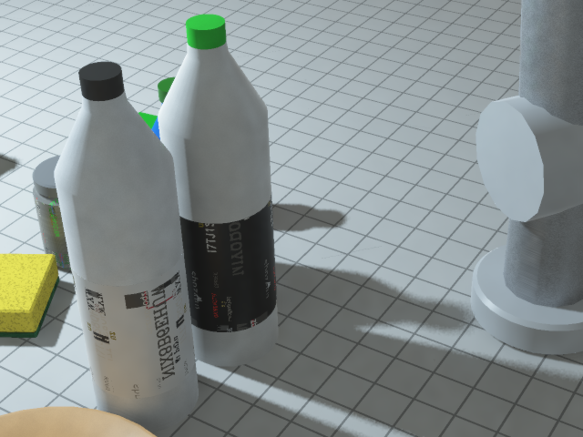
Is the bottle near (222, 198) nearer than 2 m to the camera or not? Return a boolean.
true

For the point at (411, 49) and the point at (95, 418), whose distance to the camera is larger?
the point at (411, 49)

Estimate depth: the point at (228, 257).
approximately 0.867 m

Give me the depth of the point at (29, 136).
approximately 1.291 m

What is the distance between the camera and the point at (189, 291)?
approximately 0.901 m

Estimate how far from the lens the point at (550, 147) is.
approximately 0.825 m

What is the depth value of the point at (573, 267)?
approximately 0.912 m

If you measured straight from the bottle near (222, 198) to the point at (29, 136) with a ruler, what would you get?
approximately 0.537 m

